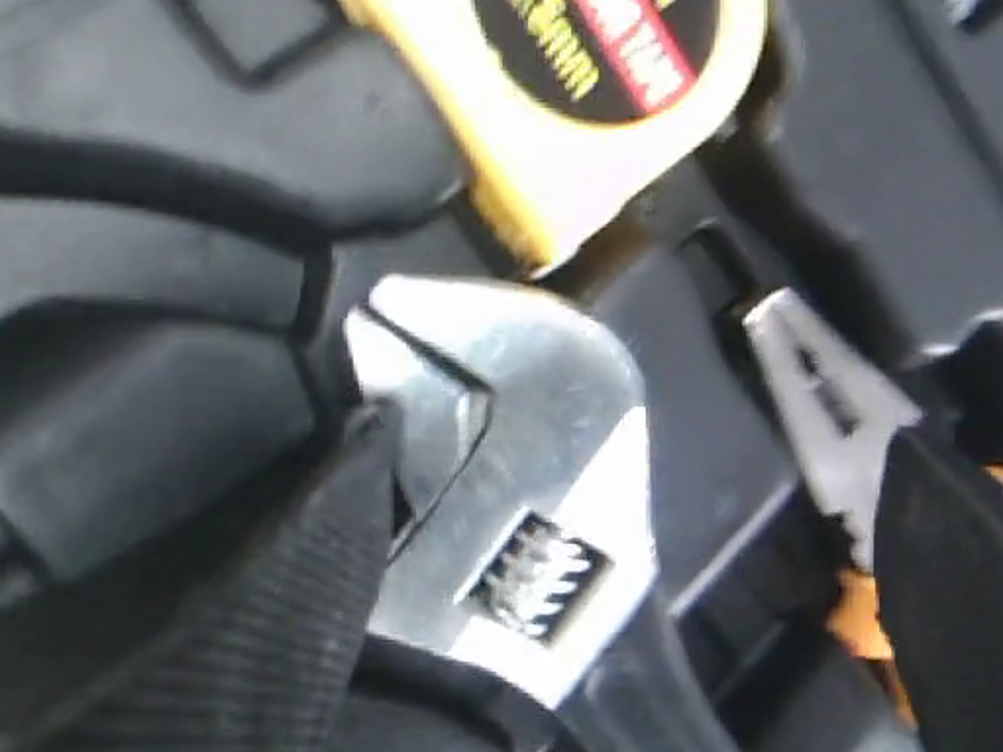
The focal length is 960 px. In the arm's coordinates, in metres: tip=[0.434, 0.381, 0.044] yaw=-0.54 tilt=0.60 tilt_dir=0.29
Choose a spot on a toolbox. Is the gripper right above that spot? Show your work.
Toolbox: at (218, 158)
Spot straight below the gripper: (553, 487)
Error right in the picture ≈ -0.046 m
Error up in the picture ≈ 0.044 m
Picture right, in the arm's axes = (cos(yaw), sin(yaw)) = (cos(-0.54), sin(-0.54)) = (0.858, -0.514)
Picture up, in the arm's axes = (-sin(yaw), cos(yaw)) = (0.514, 0.858)
Move = error right × picture right + error up × picture up = -0.046 × (0.858, -0.514) + 0.044 × (0.514, 0.858) = (-0.017, 0.061) m
New position = tip + move = (0.434, 0.381) + (-0.017, 0.061) = (0.417, 0.442) m
Length of the move = √((-0.017)² + 0.061²) = 0.063 m
Lined up (within 0.02 m)? 0.063 ≥ 0.02, so no
